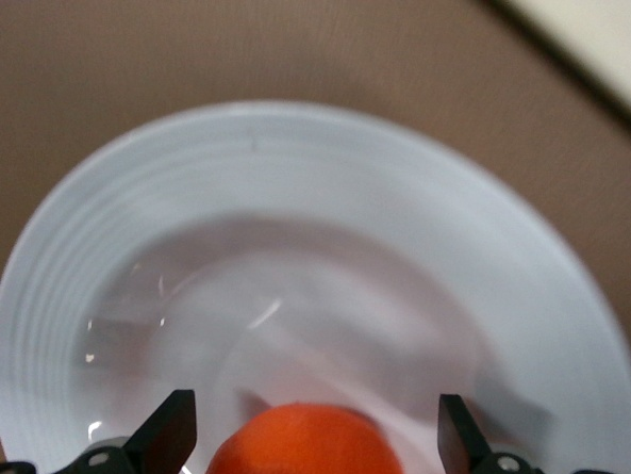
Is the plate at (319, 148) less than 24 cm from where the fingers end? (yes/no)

Yes

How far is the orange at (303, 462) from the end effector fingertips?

I estimate 1.7 in.

